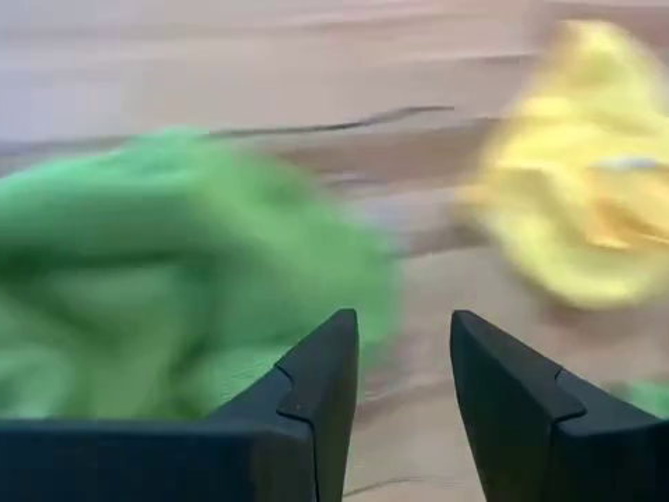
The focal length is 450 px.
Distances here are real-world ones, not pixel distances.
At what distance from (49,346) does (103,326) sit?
1.09 inches

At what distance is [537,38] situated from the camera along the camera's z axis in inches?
12.74

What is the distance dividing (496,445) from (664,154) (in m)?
0.337

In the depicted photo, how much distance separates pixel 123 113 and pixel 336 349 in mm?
236

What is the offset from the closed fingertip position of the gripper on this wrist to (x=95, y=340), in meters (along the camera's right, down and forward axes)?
(-0.144, 0.028, 0.138)

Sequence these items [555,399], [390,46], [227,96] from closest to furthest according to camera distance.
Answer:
1. [555,399]
2. [227,96]
3. [390,46]

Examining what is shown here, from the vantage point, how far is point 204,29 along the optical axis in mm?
271

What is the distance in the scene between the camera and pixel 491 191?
308mm

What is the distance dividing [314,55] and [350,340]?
0.244m

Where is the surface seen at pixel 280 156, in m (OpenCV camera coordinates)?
(-0.032, -0.058, 0.282)

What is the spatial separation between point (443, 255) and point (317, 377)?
251 mm

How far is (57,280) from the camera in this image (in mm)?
239

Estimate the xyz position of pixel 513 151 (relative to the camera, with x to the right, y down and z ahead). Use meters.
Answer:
(0.129, -0.071, 0.314)

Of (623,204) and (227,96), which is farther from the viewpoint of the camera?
(623,204)

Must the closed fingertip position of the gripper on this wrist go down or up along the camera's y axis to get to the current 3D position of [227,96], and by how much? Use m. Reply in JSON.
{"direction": "up", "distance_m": 0.112}

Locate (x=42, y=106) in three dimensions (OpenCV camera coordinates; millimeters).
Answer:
(-156, -77, 253)

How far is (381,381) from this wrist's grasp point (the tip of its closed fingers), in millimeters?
202

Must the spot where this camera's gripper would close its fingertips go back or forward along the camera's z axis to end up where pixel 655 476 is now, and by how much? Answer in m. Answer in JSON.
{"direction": "back", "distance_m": 0.068}

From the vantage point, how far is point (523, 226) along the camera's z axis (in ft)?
1.029

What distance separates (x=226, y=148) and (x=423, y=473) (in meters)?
0.251

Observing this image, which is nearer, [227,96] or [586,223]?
[227,96]

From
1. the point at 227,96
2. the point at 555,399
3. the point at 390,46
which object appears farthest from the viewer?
the point at 390,46

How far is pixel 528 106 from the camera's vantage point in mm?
321

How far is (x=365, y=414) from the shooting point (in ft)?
0.973

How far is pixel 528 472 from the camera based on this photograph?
0.066 m

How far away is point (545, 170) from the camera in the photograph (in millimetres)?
309
